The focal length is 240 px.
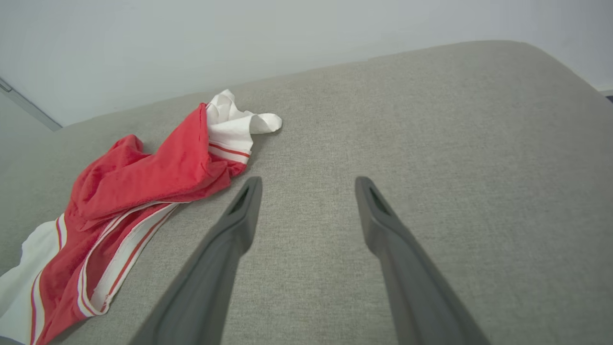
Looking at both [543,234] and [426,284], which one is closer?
[426,284]

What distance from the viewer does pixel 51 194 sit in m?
0.353

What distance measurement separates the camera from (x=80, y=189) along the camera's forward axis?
0.277 metres

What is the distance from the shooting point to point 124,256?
24.1cm

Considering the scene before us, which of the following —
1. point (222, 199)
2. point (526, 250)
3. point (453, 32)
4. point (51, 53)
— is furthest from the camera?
point (51, 53)

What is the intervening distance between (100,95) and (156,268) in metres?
0.722

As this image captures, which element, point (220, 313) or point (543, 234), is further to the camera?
point (543, 234)

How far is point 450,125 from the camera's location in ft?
0.858

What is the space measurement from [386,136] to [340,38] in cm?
37.2

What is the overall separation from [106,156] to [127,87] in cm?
48.2

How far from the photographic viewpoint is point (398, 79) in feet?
1.111

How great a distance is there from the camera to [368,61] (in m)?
0.401

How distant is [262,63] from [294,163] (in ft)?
1.374

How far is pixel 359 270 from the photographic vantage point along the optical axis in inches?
7.60

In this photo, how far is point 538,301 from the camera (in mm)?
155

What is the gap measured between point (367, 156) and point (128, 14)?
630 mm

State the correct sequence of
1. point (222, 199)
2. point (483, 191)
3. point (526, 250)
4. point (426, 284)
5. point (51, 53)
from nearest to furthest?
point (426, 284), point (526, 250), point (483, 191), point (222, 199), point (51, 53)

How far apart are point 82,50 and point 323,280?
0.810m

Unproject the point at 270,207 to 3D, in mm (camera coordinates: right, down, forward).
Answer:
(-36, 38, 242)

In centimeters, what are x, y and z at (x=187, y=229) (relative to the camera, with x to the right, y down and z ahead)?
(-12.6, 6.4, 24.9)

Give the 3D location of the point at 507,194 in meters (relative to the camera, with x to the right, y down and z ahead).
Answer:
(0.180, 0.022, 0.203)

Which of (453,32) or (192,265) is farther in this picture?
(453,32)

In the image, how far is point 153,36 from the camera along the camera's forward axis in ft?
1.786
